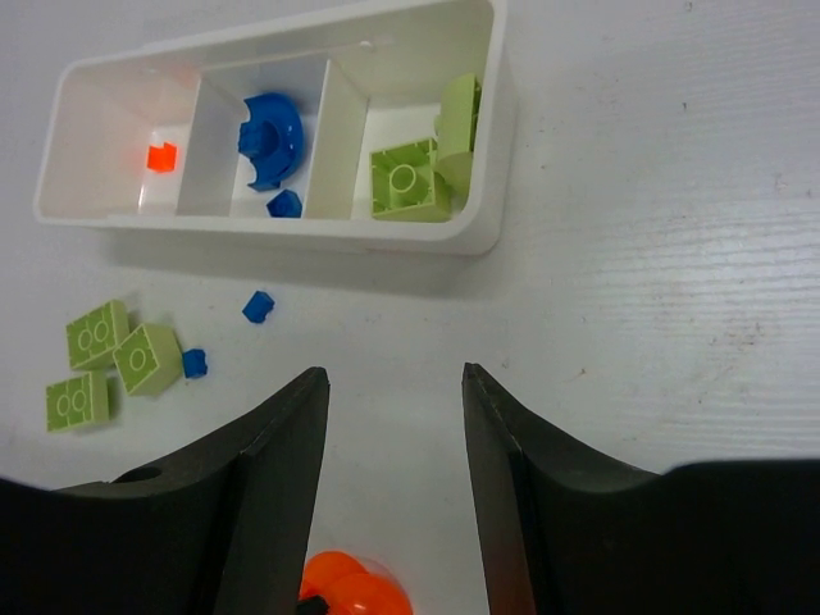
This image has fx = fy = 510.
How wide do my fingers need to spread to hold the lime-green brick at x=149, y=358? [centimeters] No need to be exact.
Approx. 4 cm.
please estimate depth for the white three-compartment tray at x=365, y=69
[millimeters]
Approx. 240 mm.
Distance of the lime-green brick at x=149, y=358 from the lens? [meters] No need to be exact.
Approx. 0.29 m.
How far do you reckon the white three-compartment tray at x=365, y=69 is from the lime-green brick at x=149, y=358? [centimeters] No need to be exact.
Approx. 20 cm.
